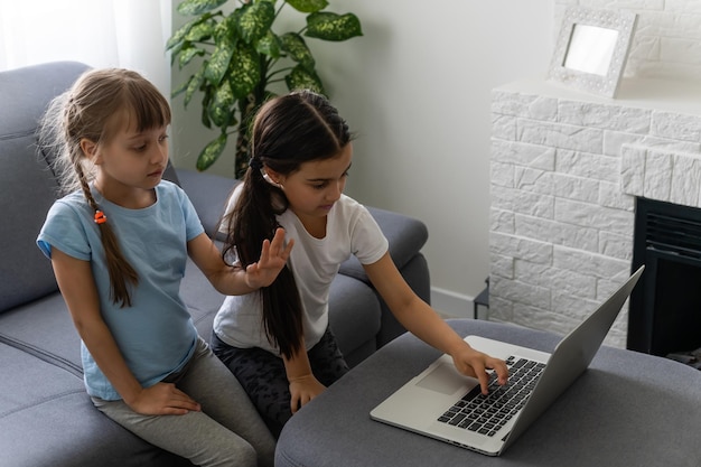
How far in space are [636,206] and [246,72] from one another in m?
1.16

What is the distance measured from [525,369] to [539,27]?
130 cm

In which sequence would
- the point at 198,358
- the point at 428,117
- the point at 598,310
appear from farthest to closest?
the point at 428,117 > the point at 198,358 > the point at 598,310

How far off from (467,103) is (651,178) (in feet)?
2.39

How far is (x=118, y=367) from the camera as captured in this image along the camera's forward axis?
1699 mm

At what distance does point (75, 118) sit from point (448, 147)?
5.09 ft

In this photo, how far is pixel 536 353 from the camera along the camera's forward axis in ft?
5.94

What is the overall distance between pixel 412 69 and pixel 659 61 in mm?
780

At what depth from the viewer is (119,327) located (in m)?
1.73

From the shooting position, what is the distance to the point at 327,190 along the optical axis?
1728mm

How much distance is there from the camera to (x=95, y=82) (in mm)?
1690

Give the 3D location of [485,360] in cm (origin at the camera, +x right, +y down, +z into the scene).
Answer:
(24, 22, 170)

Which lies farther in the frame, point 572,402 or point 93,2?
point 93,2

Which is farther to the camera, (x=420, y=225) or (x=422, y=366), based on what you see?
(x=420, y=225)

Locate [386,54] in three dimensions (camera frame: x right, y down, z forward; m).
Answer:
(0.12, -0.57, 3.06)

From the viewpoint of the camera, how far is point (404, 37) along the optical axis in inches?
118

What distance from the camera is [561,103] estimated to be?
249cm

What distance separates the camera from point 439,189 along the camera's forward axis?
309cm

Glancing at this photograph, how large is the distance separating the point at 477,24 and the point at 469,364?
141 centimetres

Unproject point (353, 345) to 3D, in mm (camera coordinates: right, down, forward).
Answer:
(6, 258, 2227)

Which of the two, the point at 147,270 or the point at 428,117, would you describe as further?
the point at 428,117

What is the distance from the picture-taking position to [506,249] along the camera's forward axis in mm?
2752

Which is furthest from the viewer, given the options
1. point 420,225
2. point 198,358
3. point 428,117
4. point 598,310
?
point 428,117
